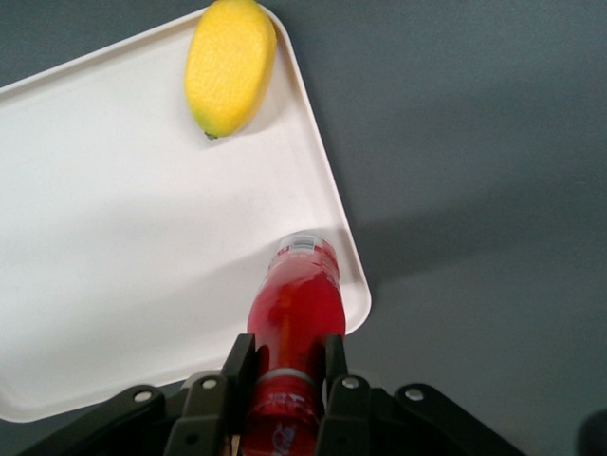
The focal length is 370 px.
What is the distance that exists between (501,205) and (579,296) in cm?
11.9

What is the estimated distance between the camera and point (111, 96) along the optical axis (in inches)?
10.26

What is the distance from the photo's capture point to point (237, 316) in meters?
0.32

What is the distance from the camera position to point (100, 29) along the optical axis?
247 millimetres

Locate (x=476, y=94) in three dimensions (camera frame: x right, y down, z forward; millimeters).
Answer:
(123, -97, 264)

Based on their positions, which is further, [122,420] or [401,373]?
[401,373]

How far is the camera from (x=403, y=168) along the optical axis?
28.2cm

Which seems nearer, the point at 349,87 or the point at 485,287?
the point at 349,87

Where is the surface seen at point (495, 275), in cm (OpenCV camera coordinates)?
(16.2, 4.1, 31.4)

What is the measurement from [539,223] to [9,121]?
417mm

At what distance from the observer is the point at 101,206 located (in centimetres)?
28.9

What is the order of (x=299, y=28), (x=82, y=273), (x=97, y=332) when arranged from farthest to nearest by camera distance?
1. (x=97, y=332)
2. (x=82, y=273)
3. (x=299, y=28)

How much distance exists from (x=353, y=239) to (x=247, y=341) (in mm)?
164

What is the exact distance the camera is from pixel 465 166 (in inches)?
11.09

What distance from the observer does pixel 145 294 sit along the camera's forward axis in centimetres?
31.6

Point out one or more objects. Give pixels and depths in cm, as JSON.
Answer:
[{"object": "tray", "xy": [115, 238], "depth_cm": 29.8}, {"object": "coke bottle", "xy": [296, 302], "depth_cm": 18.0}]

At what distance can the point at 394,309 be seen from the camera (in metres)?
0.32

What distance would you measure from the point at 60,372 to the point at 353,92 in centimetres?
36.6
